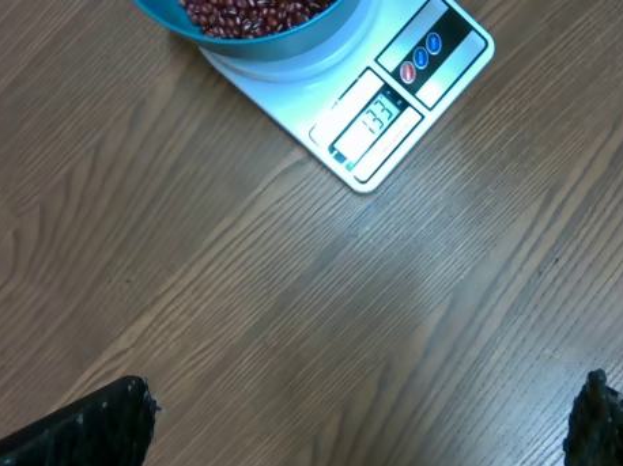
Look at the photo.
- the white scale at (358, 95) up/down offset (gripper frame): Up: 29 mm
- TCP to the white scale along tool axis: 264 mm
- the white scale left-right offset from the fingertips: Left: 7 mm
